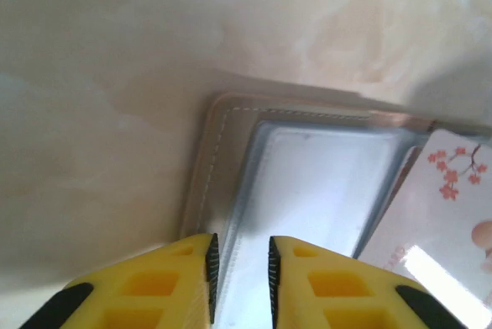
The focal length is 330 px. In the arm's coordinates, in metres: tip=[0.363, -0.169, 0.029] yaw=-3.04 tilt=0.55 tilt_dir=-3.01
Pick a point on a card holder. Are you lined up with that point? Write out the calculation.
Card holder: at (201, 177)
Spot straight below the gripper: (233, 238)
Offset right in the picture ≈ -0.007 m
Offset up in the picture ≈ 0.021 m
Picture right, in the arm's axes = (cos(yaw), sin(yaw)) = (cos(-3.04), sin(-3.04)) = (-0.995, -0.101)
Picture up, in the arm's axes = (-sin(yaw), cos(yaw)) = (0.101, -0.995)
Move = offset right × picture right + offset up × picture up = -0.007 × (-0.995, -0.101) + 0.021 × (0.101, -0.995) = (0.009, -0.020) m
Target = tip + move = (0.363, -0.169) + (0.009, -0.020) = (0.372, -0.189) m
Length of the move = √(0.009² + (-0.020)²) = 0.022 m
Lined up (within 0.02 m)? 0.022 ≥ 0.02, so no
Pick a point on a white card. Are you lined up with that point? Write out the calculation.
White card: at (452, 203)
Spot straight below the gripper: (233, 238)
Offset right in the picture ≈ 0.078 m
Offset up in the picture ≈ -0.003 m
Picture right, in the arm's axes = (cos(yaw), sin(yaw)) = (cos(-3.04), sin(-3.04)) = (-0.995, -0.101)
Picture up, in the arm's axes = (-sin(yaw), cos(yaw)) = (0.101, -0.995)
Move = offset right × picture right + offset up × picture up = 0.078 × (-0.995, -0.101) + (-0.003) × (0.101, -0.995) = (-0.078, -0.005) m
Target = tip + move = (0.363, -0.169) + (-0.078, -0.005) = (0.285, -0.174) m
Length of the move = √((-0.078)² + (-0.005)²) = 0.078 m
Lined up (within 0.02 m)? 0.078 ≥ 0.02, so no
